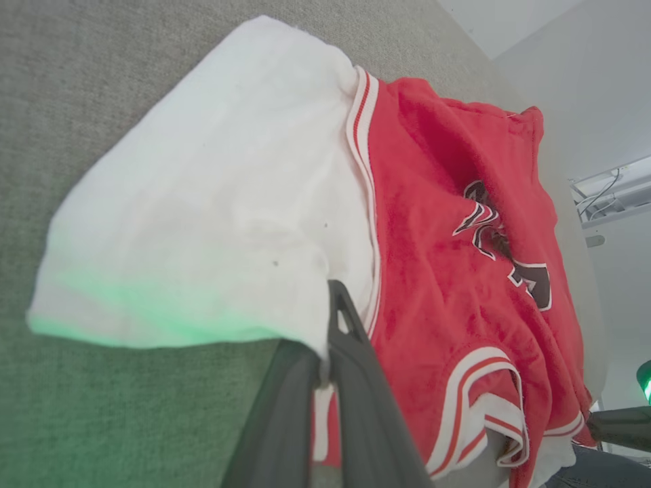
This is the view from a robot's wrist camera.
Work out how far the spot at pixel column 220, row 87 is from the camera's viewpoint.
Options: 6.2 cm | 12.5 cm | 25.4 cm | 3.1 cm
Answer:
12.5 cm
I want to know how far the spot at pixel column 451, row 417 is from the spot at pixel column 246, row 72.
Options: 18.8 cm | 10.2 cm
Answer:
18.8 cm
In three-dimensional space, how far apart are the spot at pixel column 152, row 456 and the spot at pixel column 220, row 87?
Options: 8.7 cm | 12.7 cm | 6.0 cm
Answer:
12.7 cm
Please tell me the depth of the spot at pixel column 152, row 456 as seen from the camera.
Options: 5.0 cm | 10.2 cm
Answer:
10.2 cm
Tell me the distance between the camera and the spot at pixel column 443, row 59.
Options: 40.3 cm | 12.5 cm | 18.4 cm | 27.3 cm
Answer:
27.3 cm
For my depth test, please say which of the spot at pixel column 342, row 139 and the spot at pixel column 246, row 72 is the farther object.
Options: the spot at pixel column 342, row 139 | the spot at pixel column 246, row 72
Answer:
the spot at pixel column 342, row 139
